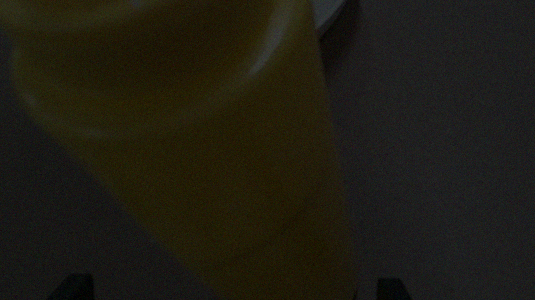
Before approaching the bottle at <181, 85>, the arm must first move 0.1 centimeters left and 7.5 centimeters up.
